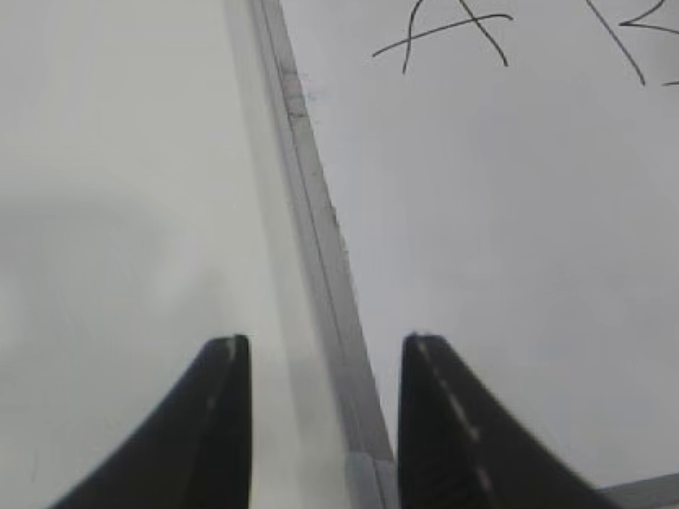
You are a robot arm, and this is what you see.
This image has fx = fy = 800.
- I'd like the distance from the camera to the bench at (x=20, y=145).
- approx. 41.8 cm
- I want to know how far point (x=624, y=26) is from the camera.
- approx. 45.9 cm
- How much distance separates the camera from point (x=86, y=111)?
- approx. 43.2 cm
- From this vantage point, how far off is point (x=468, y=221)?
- approx. 38.4 cm
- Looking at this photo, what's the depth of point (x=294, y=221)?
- approx. 38.7 cm
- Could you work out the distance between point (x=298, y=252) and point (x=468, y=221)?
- approx. 8.3 cm
